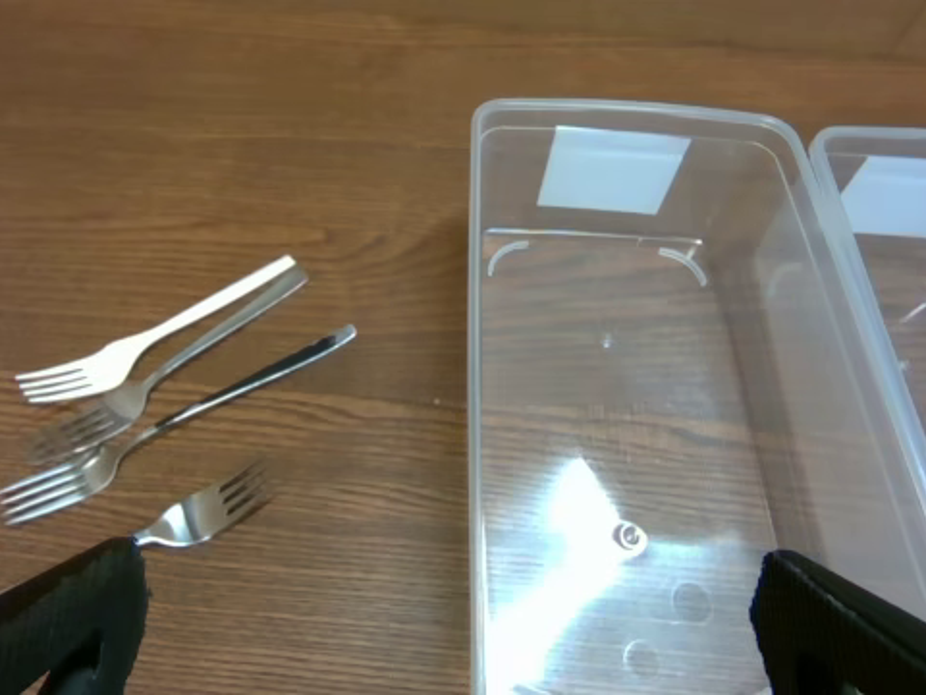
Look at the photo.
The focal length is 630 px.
Input: Which has less clearance from the photo's top edge, the white plastic fork located at column 93, row 375 or the metal fork located at column 72, row 481?
1. the white plastic fork 2. the metal fork
Output: 1.
Input: When passing the metal handle located at column 294, row 278 over to the white plastic fork located at column 93, row 375, does the object travel leftward in the photo?
1. yes 2. no
Output: 1.
Input: Trimming a strip off just one side edge, which side, left or right, would you crop to cut out the metal handle located at column 294, row 278 but keep the white plastic fork located at column 93, row 375?
1. right 2. left
Output: 1.
Input: Cutting the print down the middle and keeping only the right piece, would you still have most of the metal fork located at column 72, row 481?
1. yes 2. no
Output: 2.
Input: If only the left half of the picture were blacked out, would the metal fork located at column 72, row 481 be mostly blacked out too?
1. no 2. yes
Output: 2.
Input: If you cropped rows off the top of the photo one at a time, which of the white plastic fork located at column 93, row 375 or the metal fork located at column 72, row 481 would disappear first?
1. the metal fork 2. the white plastic fork
Output: 2.
